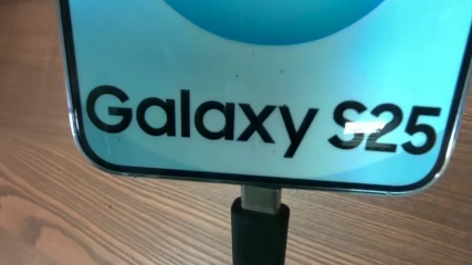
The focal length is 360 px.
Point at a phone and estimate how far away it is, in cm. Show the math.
Position in the image: (264, 77)
Opposite edges: (67, 81), (469, 81)
Size in pixels = 469 - 67 = 402 px
Actual size ≈ 6.5 cm
Depth = focal length * actual size / size in pixels = 360 * 6.5 / 402 = 5.8 cm
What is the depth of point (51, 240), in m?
0.501
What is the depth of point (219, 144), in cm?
6.1
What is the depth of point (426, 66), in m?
0.055
